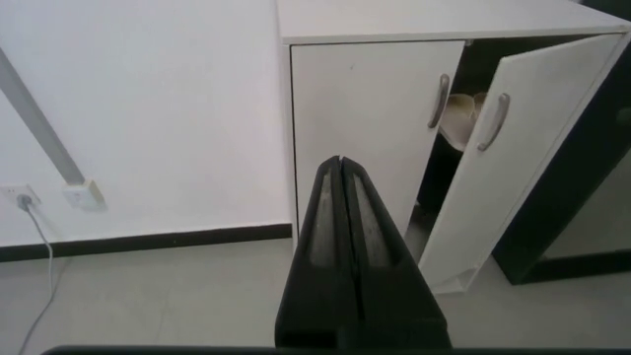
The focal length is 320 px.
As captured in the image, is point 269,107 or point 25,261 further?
point 25,261

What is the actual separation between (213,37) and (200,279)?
0.713 meters

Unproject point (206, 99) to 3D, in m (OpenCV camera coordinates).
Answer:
(-0.257, -0.199, 0.766)

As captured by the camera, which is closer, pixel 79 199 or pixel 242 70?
pixel 242 70

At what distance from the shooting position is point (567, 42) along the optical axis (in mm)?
491

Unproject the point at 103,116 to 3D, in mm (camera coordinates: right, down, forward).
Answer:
(-506, -157, 767)

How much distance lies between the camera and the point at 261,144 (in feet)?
2.849

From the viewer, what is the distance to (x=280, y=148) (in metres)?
0.884

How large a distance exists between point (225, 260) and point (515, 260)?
2.962 ft

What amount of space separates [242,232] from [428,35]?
843 mm

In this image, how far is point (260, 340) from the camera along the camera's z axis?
893 millimetres

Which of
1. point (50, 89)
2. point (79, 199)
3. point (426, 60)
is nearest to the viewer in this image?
point (426, 60)

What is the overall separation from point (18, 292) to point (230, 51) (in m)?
0.996

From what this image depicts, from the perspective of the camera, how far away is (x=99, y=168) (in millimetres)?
862

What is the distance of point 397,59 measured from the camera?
0.453 m

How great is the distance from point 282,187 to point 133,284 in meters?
0.558

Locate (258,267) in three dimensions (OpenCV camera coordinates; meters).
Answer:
(-0.182, 0.275, 1.046)

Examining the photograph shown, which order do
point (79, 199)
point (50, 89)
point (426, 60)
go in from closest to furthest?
point (426, 60)
point (50, 89)
point (79, 199)

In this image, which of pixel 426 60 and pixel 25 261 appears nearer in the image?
pixel 426 60

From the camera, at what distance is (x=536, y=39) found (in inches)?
19.88

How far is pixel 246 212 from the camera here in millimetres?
1036

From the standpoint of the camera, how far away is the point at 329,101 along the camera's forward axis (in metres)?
0.479

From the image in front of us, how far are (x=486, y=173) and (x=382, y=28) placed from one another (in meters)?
0.327
